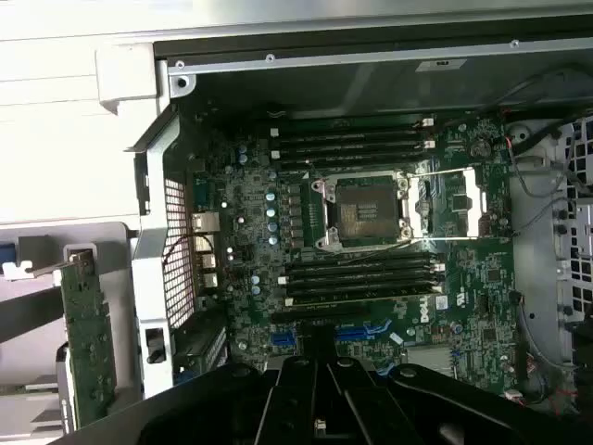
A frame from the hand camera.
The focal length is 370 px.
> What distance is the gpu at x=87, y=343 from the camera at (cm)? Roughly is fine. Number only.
31
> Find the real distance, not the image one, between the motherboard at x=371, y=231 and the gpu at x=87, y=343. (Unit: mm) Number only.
272
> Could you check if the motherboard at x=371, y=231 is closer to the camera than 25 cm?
no
